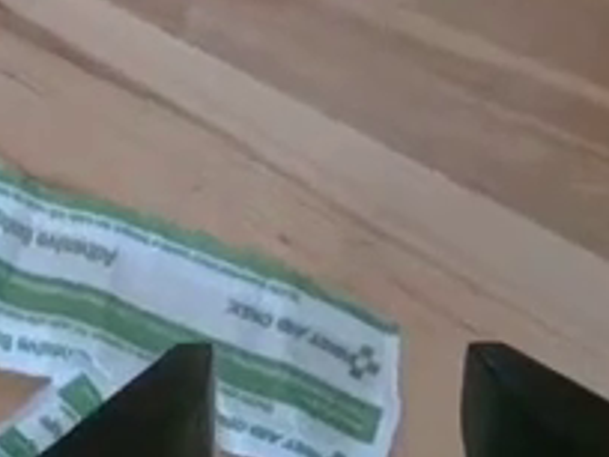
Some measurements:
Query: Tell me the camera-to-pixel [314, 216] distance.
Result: Roughly 154 millimeters from the viewpoint.
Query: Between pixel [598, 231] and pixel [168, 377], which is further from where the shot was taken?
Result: It's pixel [598, 231].
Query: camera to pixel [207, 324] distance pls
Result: I'd estimate 164 millimeters.
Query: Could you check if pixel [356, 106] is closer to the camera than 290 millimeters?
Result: Yes
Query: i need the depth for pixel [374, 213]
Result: It's about 150 millimeters away.
